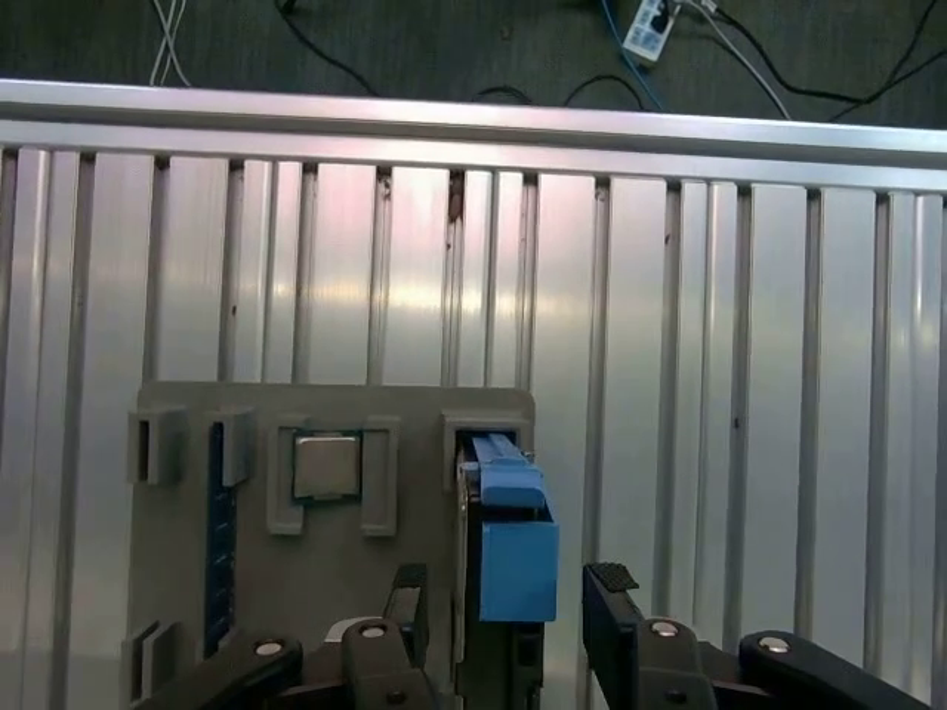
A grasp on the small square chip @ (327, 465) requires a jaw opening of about 3.3 cm.
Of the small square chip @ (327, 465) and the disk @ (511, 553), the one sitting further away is the small square chip.
